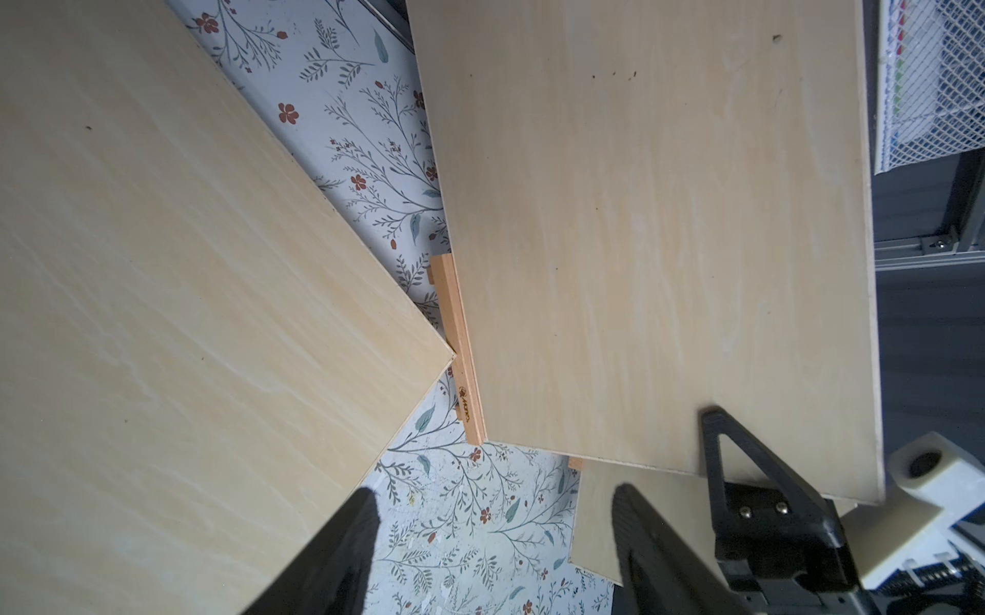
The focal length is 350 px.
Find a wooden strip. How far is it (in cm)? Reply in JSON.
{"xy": [442, 263], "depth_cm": 32.8}
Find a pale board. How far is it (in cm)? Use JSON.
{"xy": [651, 148], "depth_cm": 22.0}
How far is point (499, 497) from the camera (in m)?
0.46
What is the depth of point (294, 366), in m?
0.25
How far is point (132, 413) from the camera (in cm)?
20.0
